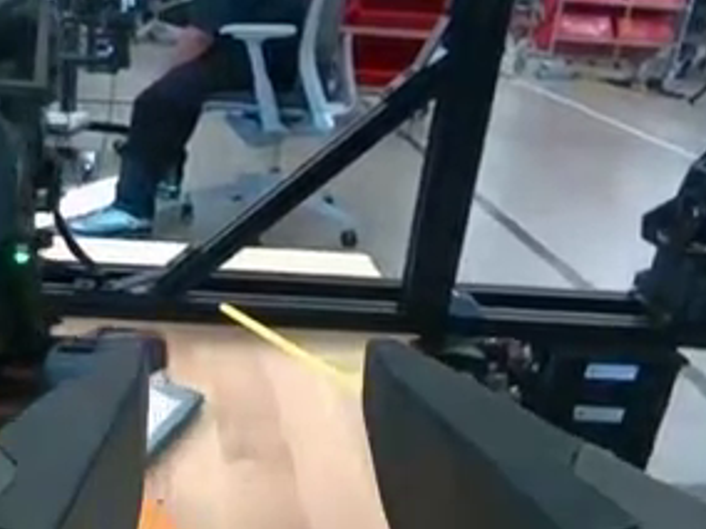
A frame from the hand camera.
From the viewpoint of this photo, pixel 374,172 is 3.78m away.
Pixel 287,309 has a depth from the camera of 0.70m.
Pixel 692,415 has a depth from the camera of 2.40m.
